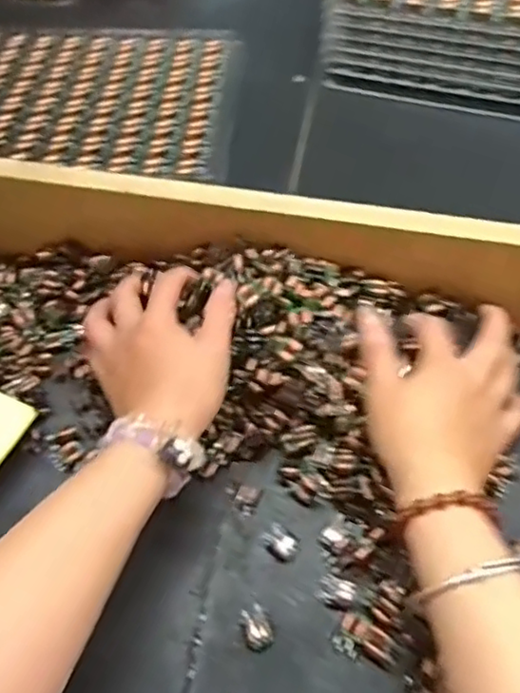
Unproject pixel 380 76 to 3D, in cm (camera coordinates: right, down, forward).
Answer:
(13.0, -28.9, 64.7)

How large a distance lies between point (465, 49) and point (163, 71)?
12.18 inches

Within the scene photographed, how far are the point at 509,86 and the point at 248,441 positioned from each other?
464 millimetres

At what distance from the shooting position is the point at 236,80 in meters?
0.648

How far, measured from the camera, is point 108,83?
2.070 ft

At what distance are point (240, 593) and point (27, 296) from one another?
0.269 metres

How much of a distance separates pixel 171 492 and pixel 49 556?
8.5 cm

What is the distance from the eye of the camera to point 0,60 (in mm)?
649

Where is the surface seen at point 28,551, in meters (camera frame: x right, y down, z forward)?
(-0.108, 0.094, 0.310)

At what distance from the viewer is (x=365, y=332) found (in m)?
0.409

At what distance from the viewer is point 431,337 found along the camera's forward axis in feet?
1.343

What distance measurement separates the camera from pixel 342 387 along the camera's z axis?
40.9cm

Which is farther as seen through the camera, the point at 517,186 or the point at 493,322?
the point at 517,186

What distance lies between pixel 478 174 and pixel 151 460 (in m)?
0.718

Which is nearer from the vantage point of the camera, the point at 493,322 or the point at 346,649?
the point at 346,649

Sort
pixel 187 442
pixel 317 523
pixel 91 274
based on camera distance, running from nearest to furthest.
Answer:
pixel 187 442 < pixel 317 523 < pixel 91 274

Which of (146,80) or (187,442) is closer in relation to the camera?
(187,442)

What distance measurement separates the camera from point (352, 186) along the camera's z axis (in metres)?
0.930

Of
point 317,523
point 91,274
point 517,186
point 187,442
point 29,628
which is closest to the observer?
point 29,628

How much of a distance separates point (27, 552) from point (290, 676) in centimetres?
16.7

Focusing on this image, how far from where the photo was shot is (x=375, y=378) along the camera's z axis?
39.2 cm

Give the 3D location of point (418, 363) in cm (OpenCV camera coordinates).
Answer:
(9.9, 0.9, 40.1)

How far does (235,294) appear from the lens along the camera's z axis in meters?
0.421
